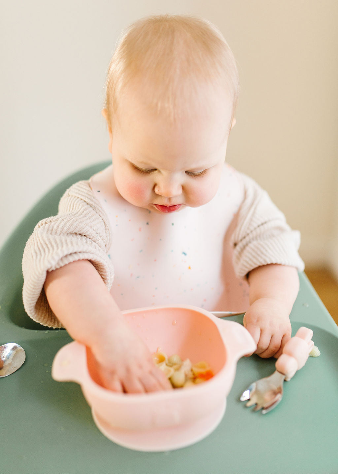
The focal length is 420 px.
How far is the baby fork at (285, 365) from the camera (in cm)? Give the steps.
Endpoints: (312, 331), (246, 406)
True span ≈ 11.5 cm
Span in pixels = sqrt((312 - 246)^2 + (406 - 331)^2) = 100 px
Depth = focal length * true span / span in pixels = 420 * 11.5 / 100 = 48.3 cm
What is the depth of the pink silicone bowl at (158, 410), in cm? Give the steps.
Endpoints: (56, 353), (252, 353)
True span ≈ 18.5 cm
Span in pixels = 252 - 56 = 196 px
Depth = focal length * true span / span in pixels = 420 * 18.5 / 196 = 39.6 cm
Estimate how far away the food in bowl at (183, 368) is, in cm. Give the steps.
Endpoints: (153, 356), (214, 374)
True span ≈ 7.2 cm
Span in pixels = sqrt((214 - 153)^2 + (374 - 356)^2) = 64 px
Depth = focal length * true span / span in pixels = 420 * 7.2 / 64 = 47.2 cm
